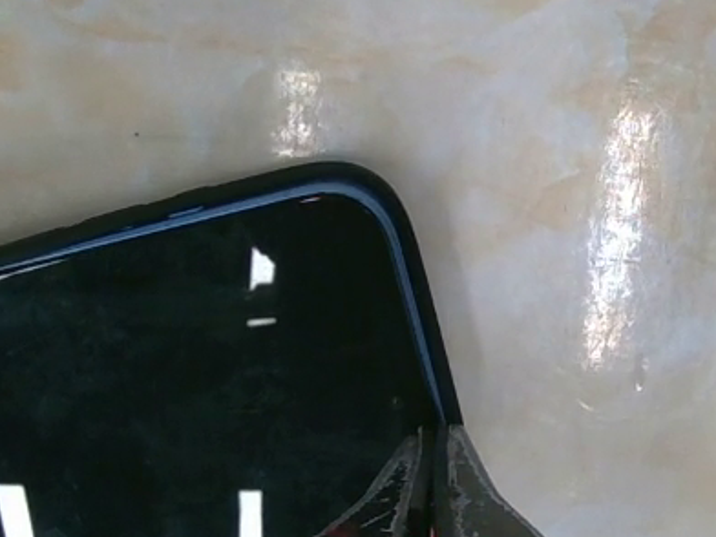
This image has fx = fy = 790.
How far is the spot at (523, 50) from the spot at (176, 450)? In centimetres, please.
distance from the spot at (523, 50) to the spot at (176, 450) is roughly 10.1 centimetres
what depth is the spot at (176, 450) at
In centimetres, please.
The distance between the camera and the spot at (176, 450) comes out to 16.0 centimetres.
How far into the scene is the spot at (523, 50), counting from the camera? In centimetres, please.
In camera coordinates, the spot at (523, 50) has a depth of 14.3 centimetres.
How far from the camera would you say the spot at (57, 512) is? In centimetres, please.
The spot at (57, 512) lies at roughly 16.3 centimetres from the camera.
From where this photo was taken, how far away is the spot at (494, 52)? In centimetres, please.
The camera sees the spot at (494, 52) at a depth of 14.4 centimetres.
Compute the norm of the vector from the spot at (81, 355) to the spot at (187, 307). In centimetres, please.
The spot at (187, 307) lies at a distance from the spot at (81, 355) of about 2.3 centimetres.
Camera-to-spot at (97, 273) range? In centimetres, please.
The distance between the lens and the spot at (97, 273) is 15.3 centimetres.
